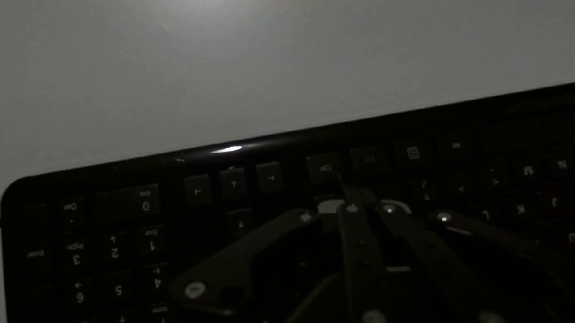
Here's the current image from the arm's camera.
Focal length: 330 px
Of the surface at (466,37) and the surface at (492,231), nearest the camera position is the surface at (492,231).
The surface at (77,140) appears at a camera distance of nineteen centimetres.
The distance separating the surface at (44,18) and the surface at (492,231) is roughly twenty-five centimetres.
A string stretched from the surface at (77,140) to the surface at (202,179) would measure eight centimetres.
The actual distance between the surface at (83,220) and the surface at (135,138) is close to five centimetres.
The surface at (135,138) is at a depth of nineteen centimetres.
